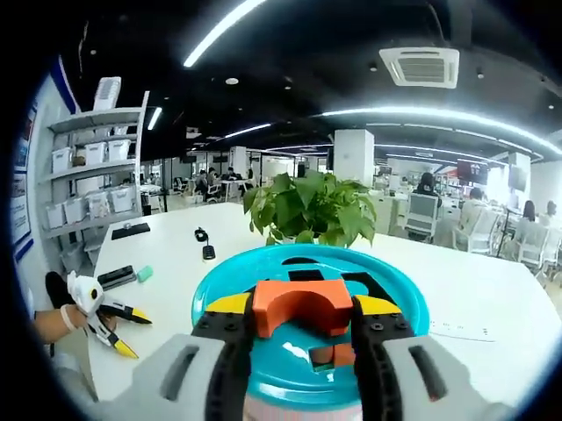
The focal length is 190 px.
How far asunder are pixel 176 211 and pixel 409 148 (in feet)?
20.836

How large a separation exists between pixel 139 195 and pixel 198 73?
2119 millimetres

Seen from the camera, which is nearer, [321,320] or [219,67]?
[321,320]

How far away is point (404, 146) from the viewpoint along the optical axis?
5.056 m

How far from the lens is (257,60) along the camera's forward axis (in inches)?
75.65

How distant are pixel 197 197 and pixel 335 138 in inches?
196.27

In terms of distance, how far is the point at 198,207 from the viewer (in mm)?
1447

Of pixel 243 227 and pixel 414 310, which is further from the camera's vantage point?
pixel 243 227

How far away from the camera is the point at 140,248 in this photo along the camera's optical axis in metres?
0.583

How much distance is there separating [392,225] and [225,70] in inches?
150.26

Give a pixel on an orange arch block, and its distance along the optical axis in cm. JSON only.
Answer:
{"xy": [305, 306], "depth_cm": 10.9}

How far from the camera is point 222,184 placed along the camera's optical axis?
6.036 meters

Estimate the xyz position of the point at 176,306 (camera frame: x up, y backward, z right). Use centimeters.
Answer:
(-21.8, -32.9, -28.1)

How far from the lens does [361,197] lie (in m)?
0.468

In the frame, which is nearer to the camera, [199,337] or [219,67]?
[199,337]

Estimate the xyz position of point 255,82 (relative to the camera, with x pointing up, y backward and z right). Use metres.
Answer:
(2.290, -2.535, -0.690)

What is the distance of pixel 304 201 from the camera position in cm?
38.9

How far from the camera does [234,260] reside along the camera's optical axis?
0.185 m
